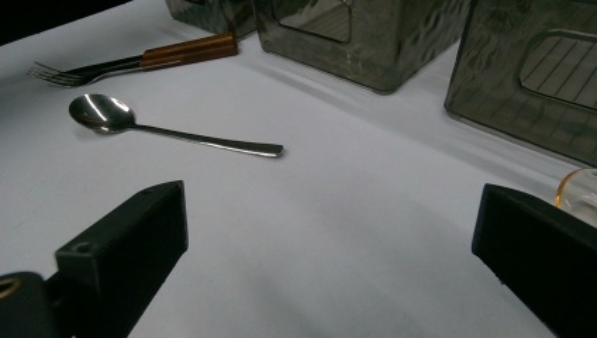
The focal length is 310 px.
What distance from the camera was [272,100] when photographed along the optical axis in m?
0.239

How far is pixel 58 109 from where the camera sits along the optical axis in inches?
11.06

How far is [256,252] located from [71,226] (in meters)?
0.119

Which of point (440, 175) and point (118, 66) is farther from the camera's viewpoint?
point (118, 66)

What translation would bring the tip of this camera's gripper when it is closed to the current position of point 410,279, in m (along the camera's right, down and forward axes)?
(0.040, 0.041, 0.019)

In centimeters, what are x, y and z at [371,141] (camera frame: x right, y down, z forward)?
(4.6, -1.7, 19.3)

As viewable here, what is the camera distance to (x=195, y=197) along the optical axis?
0.181m

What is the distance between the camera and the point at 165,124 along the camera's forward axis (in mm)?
238

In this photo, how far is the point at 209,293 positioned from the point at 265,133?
11.2cm

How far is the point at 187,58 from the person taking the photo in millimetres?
302

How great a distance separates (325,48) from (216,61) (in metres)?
0.121

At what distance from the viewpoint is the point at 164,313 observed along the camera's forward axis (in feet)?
0.447

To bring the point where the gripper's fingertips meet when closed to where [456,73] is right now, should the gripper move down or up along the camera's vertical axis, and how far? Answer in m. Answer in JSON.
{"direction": "up", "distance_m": 0.063}

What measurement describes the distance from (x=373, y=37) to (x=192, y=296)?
0.612 feet

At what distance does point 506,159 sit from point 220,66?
24.3 centimetres

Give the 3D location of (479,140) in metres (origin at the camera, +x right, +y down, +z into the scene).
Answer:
(0.109, -0.017, 0.183)

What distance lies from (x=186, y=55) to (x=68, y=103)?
4.66 inches

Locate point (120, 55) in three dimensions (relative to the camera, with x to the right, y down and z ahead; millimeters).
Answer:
(-202, -129, 346)

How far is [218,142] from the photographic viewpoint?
0.695 ft

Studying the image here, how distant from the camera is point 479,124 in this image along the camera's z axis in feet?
0.614

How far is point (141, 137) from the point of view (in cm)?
23.1

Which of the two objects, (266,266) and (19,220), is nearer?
(266,266)

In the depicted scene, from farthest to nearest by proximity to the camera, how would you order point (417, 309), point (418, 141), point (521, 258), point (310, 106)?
point (310, 106)
point (418, 141)
point (417, 309)
point (521, 258)

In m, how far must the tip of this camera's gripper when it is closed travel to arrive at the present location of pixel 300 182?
0.066

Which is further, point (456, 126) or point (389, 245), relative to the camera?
point (456, 126)

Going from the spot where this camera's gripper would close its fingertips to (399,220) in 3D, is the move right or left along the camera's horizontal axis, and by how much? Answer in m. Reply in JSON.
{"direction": "right", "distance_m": 0.041}

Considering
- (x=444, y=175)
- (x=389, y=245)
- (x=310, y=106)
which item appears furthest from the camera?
(x=310, y=106)
